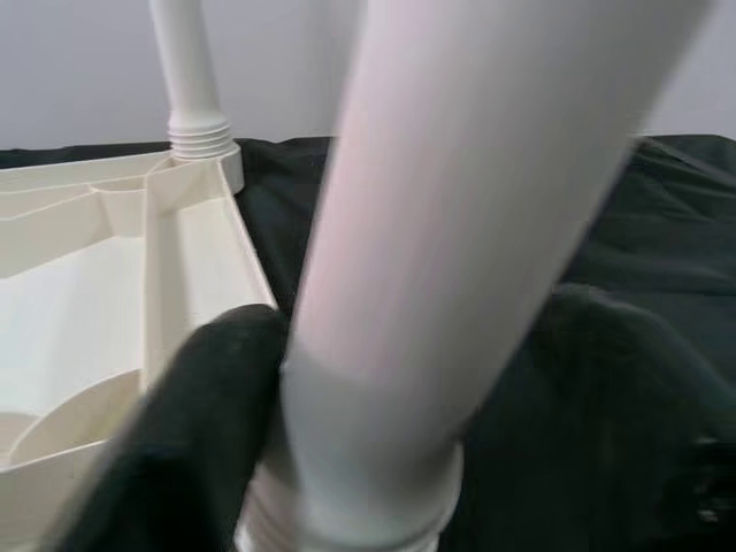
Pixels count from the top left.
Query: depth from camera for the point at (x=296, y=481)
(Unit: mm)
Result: 75 mm
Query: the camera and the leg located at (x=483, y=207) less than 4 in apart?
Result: yep
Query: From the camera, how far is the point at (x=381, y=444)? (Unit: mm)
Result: 71 mm
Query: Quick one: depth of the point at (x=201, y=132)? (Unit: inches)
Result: 13.4 in
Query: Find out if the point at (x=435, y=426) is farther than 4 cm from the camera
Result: yep
